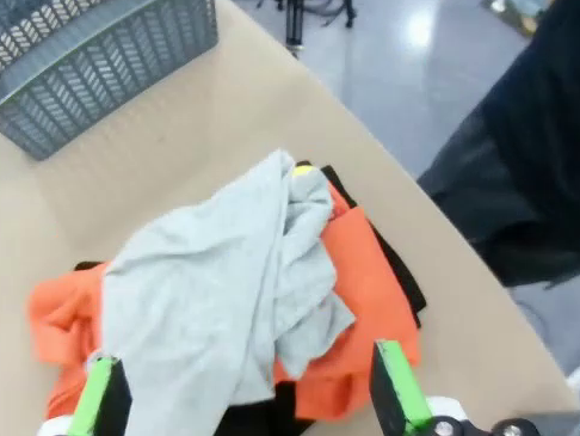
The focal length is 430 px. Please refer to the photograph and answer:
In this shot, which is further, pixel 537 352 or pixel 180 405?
pixel 537 352

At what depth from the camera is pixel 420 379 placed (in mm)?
378

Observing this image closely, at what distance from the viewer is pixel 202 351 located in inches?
11.14

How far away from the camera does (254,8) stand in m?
1.71

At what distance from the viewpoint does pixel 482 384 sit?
37.5cm

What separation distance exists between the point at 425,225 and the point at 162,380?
0.965 feet

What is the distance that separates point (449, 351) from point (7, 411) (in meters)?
0.47

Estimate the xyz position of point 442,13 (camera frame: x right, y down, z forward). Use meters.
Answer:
(0.685, -0.919, 1.725)

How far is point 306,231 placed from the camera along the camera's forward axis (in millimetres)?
291

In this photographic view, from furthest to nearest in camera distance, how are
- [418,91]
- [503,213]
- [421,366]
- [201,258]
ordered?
[418,91] → [503,213] → [421,366] → [201,258]

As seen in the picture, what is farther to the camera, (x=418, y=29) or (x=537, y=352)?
(x=418, y=29)

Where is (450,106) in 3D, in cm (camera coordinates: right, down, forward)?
(60.6, -42.3, 153.5)

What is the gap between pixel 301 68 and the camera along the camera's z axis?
0.51 m

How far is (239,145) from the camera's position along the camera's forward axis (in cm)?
46.7

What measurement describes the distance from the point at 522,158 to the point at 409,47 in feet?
4.22

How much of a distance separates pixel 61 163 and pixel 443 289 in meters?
0.45

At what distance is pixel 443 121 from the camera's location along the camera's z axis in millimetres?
1511

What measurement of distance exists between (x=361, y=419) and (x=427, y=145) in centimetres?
126.4

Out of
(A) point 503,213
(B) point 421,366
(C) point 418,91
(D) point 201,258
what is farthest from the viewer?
(C) point 418,91

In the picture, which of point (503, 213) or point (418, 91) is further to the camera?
point (418, 91)

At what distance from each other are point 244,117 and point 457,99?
51.93 inches

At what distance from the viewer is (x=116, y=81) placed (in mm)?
453

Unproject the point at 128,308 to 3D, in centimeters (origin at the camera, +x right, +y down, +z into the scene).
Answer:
(-11.9, 6.6, 30.1)
